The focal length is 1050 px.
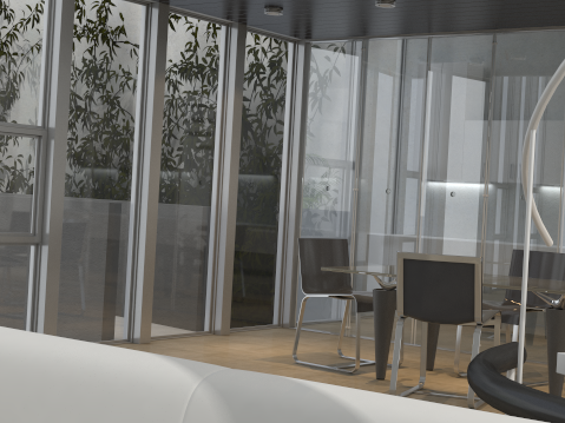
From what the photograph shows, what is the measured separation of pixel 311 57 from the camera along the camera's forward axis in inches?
385

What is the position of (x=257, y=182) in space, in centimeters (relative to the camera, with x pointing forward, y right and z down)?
(956, -22, -27)

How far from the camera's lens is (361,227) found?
9.32 metres

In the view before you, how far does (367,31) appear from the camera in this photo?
9.01 metres

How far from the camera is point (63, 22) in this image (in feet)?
25.3

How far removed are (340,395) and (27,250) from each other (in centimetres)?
541

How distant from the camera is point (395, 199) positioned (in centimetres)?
913

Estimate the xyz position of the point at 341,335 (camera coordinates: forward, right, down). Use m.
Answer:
(8.11, 0.46, 0.96)

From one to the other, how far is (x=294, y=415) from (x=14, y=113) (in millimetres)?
5398

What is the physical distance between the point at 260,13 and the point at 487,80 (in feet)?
6.37

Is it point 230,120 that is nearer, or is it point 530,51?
point 530,51

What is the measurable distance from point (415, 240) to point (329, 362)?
164 centimetres

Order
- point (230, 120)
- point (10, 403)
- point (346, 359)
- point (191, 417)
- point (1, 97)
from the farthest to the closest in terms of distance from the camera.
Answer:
point (230, 120)
point (346, 359)
point (1, 97)
point (10, 403)
point (191, 417)

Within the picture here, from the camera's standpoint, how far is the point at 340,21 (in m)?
8.63

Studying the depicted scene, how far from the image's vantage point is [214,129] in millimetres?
9102

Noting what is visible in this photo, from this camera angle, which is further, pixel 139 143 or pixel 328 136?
pixel 328 136

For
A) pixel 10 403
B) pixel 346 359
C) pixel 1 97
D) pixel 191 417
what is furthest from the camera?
pixel 346 359

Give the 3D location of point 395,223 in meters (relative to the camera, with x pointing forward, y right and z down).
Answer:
(9.12, 0.99, 0.10)

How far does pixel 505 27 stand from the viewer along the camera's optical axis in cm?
833

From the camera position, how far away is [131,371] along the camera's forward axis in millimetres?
3096

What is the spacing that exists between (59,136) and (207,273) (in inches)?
78.4

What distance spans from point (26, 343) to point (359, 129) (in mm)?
6198

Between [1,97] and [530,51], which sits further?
[530,51]
